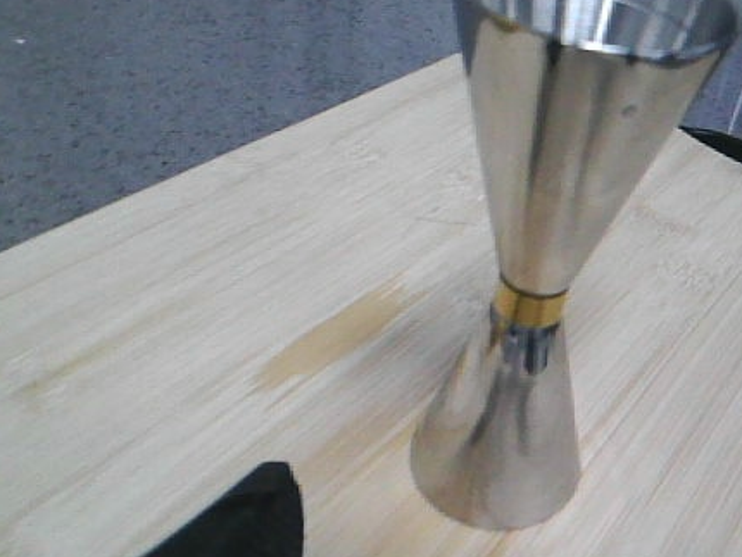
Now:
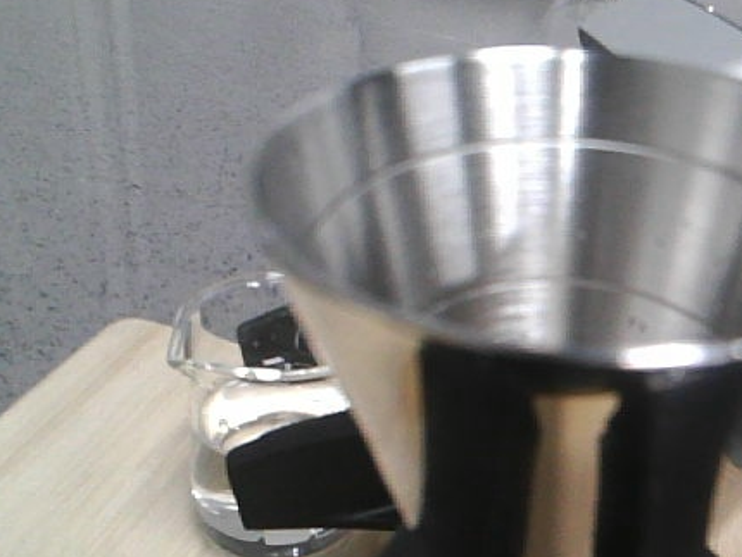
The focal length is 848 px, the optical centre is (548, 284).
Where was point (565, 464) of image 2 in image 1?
moved
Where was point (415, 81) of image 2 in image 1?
moved
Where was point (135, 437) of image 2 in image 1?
hidden
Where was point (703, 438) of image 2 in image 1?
on the gripper
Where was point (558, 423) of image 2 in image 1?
moved
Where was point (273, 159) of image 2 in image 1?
moved
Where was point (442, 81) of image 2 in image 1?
moved
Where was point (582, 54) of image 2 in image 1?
moved
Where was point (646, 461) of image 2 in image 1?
on the gripper
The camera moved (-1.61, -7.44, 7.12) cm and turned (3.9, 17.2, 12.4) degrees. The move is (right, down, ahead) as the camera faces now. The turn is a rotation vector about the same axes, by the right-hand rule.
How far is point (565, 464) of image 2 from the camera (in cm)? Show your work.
Same point in image 1: it moved, so can't triangulate
Depth ≈ 5.9 cm
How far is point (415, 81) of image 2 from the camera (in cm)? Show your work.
Same point in image 1: it moved, so can't triangulate
Depth ≈ 10.0 cm
